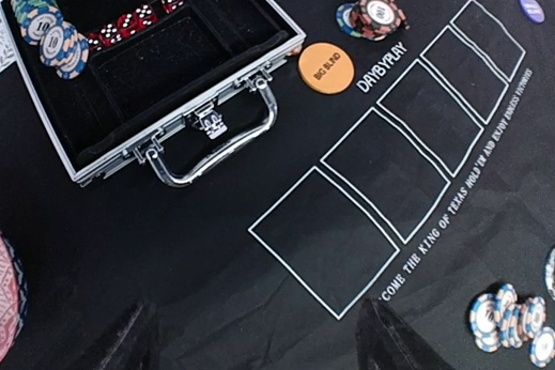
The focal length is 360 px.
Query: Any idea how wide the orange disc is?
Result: 4.9cm
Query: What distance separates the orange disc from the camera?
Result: 30.5cm
